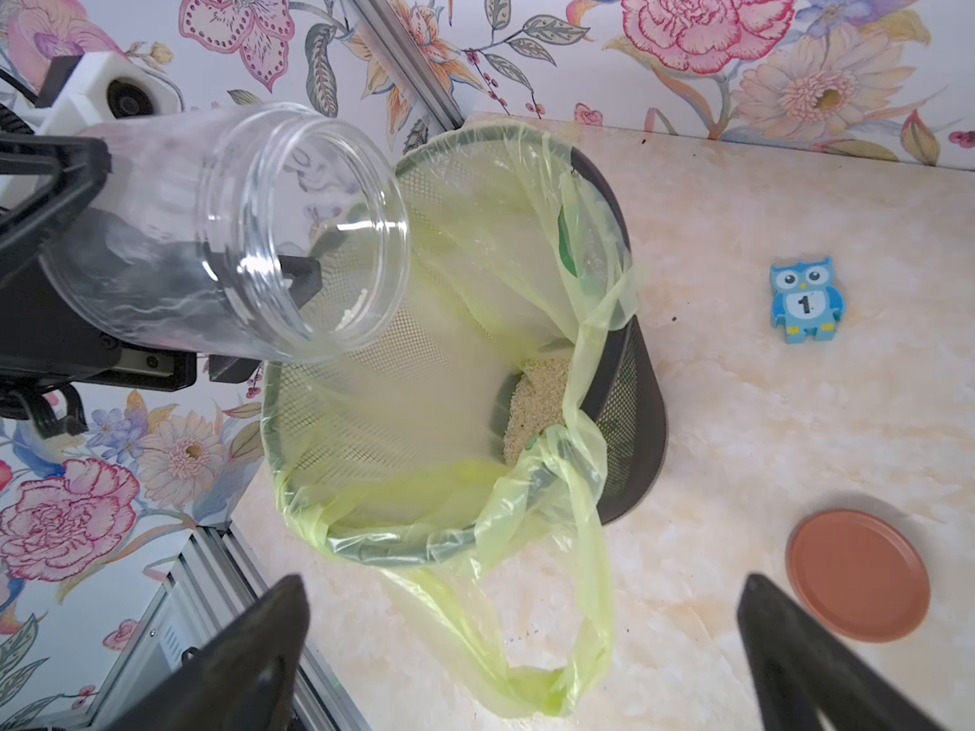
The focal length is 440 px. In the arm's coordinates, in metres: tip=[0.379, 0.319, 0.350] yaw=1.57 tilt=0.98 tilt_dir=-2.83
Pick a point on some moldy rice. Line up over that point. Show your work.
Moldy rice: pixel (537, 404)
Going straight down, the gripper lands at: (689, 593)
Error right in the picture ≈ -0.118 m
Error up in the picture ≈ 0.161 m
Picture right, in the arm's axes = (cos(yaw), sin(yaw)) = (cos(1.57), sin(1.57)) = (0.001, 1.000)
Picture up, in the arm's axes = (-sin(yaw), cos(yaw)) = (-1.000, 0.001)
Move = error right * picture right + error up * picture up = -0.118 * (0.001, 1.000) + 0.161 * (-1.000, 0.001) = (-0.161, -0.118) m
Target = tip + move = (0.379, 0.319) + (-0.161, -0.118) = (0.218, 0.201) m
Distance to move = sqrt((-0.161)^2 + (-0.118)^2) = 0.200 m
Lined up before moving (within 0.02 m)? 0.200 >= 0.02, so no
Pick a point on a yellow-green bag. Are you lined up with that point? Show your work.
Yellow-green bag: pixel (465, 526)
Going straight down, the gripper lands at: (689, 593)
Error right in the picture ≈ -0.055 m
Error up in the picture ≈ 0.024 m
Picture right, in the arm's axes = (cos(yaw), sin(yaw)) = (cos(1.57), sin(1.57)) = (0.001, 1.000)
Picture up, in the arm's axes = (-sin(yaw), cos(yaw)) = (-1.000, 0.001)
Move = error right * picture right + error up * picture up = -0.055 * (0.001, 1.000) + 0.024 * (-1.000, 0.001) = (-0.024, -0.055) m
Target = tip + move = (0.379, 0.319) + (-0.024, -0.055) = (0.355, 0.264) m
Distance to move = sqrt((-0.024)^2 + (-0.055)^2) = 0.060 m
Lined up (within 0.02 m)? 0.060 >= 0.02, so no
